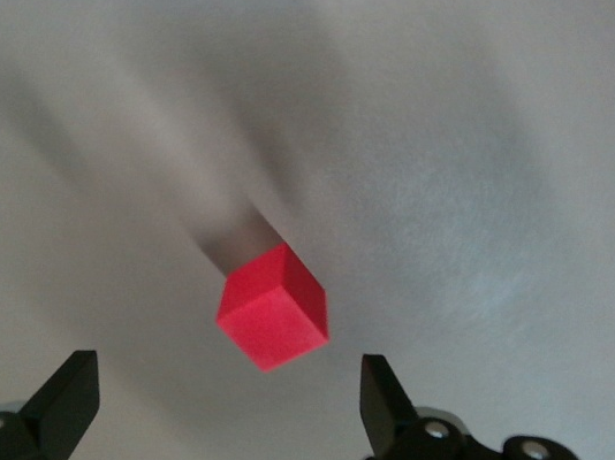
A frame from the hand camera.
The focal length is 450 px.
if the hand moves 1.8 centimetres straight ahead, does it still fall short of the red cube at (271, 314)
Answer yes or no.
No

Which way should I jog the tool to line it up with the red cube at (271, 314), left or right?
It's right for the red cube at (271, 314).

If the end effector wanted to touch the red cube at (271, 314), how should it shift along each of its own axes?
Move 1.5 centimetres to the right, 2.3 centimetres up and 0.8 centimetres forward.

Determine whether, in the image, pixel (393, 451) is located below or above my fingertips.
Pixel (393, 451) appears below the fingertips in the image.

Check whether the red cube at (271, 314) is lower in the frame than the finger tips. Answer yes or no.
No.

